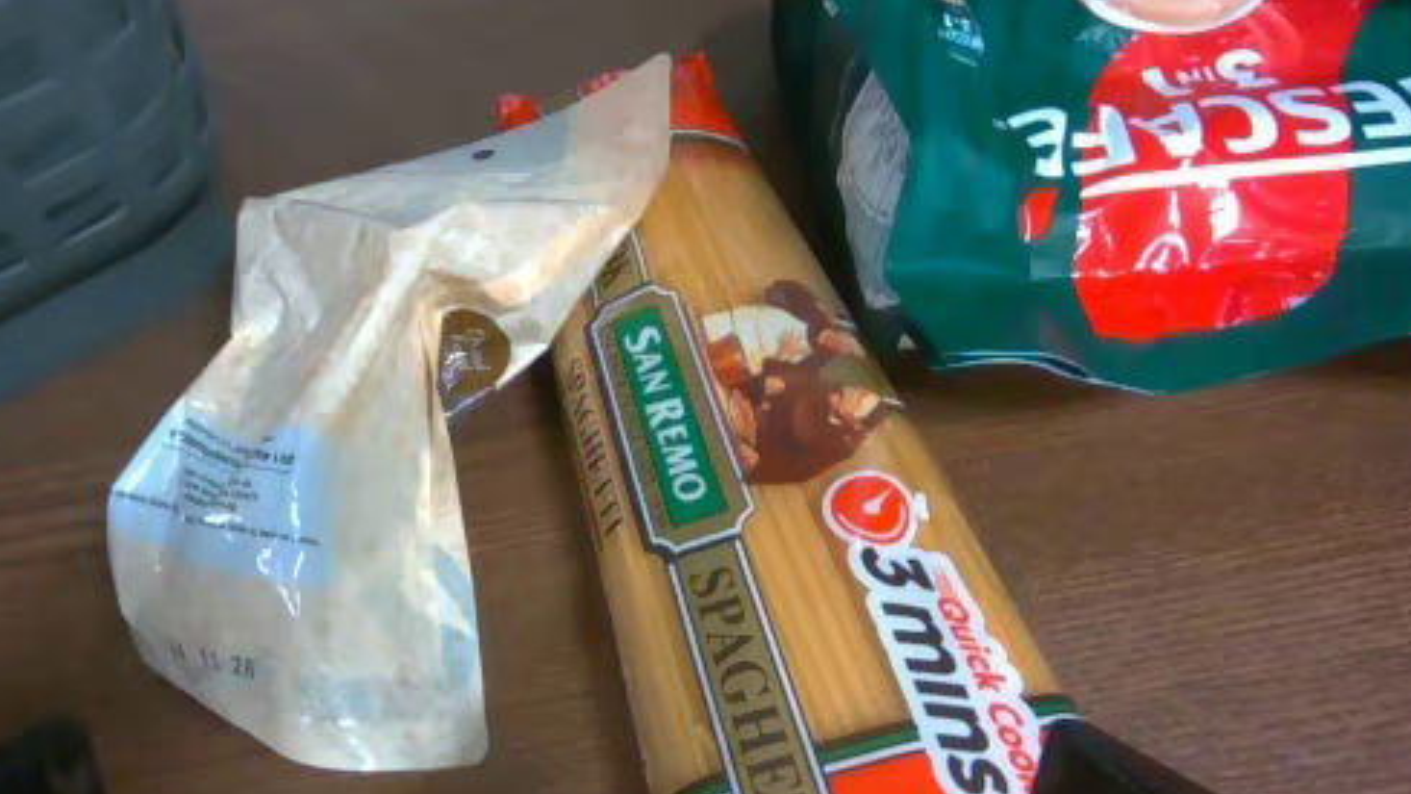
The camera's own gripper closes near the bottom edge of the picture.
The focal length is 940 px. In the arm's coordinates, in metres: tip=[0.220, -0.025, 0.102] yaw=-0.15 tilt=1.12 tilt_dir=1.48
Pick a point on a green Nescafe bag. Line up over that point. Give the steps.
Green Nescafe bag: pixel (1155, 140)
Spot straight below the gripper: below the picture
Gap right in the picture: about 0.141 m
Gap up in the picture: about 0.172 m
Picture right, in the arm's axes = (cos(yaw), sin(yaw)) = (cos(-0.15), sin(-0.15)) = (0.989, -0.149)
Picture up, in the arm's axes = (-sin(yaw), cos(yaw)) = (0.149, 0.989)
Move = gap right * picture right + gap up * picture up = 0.141 * (0.989, -0.149) + 0.172 * (0.149, 0.989) = (0.165, 0.149) m
Goal = tip + move = (0.220, -0.025) + (0.165, 0.149) = (0.385, 0.124) m
Length of the move = sqrt(0.165^2 + 0.149^2) = 0.222 m
Already lined up (within 0.02 m)? 0.222 >= 0.02, so no
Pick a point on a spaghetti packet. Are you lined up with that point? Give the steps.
Spaghetti packet: pixel (812, 570)
Spot straight below the gripper: below the picture
Gap right in the picture: about 0.040 m
Gap up in the picture: about 0.068 m
Picture right, in the arm's axes = (cos(yaw), sin(yaw)) = (cos(-0.15), sin(-0.15)) = (0.989, -0.149)
Picture up, in the arm's axes = (-sin(yaw), cos(yaw)) = (0.149, 0.989)
Move = gap right * picture right + gap up * picture up = 0.040 * (0.989, -0.149) + 0.068 * (0.149, 0.989) = (0.050, 0.061) m
Goal = tip + move = (0.220, -0.025) + (0.050, 0.061) = (0.270, 0.036) m
Length of the move = sqrt(0.050^2 + 0.061^2) = 0.079 m
Lined up (within 0.02 m)? 0.079 >= 0.02, so no
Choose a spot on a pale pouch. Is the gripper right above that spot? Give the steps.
Pale pouch: pixel (362, 483)
Spot straight below the gripper: below the picture
Gap right in the picture: about -0.057 m
Gap up in the picture: about 0.090 m
Picture right, in the arm's axes = (cos(yaw), sin(yaw)) = (cos(-0.15), sin(-0.15)) = (0.989, -0.149)
Picture up, in the arm's axes = (-sin(yaw), cos(yaw)) = (0.149, 0.989)
Move = gap right * picture right + gap up * picture up = -0.057 * (0.989, -0.149) + 0.090 * (0.149, 0.989) = (-0.043, 0.098) m
Goal = tip + move = (0.220, -0.025) + (-0.043, 0.098) = (0.177, 0.073) m
Length of the move = sqrt((-0.043)^2 + 0.098^2) = 0.107 m
Lined up (within 0.02 m)? 0.107 >= 0.02, so no
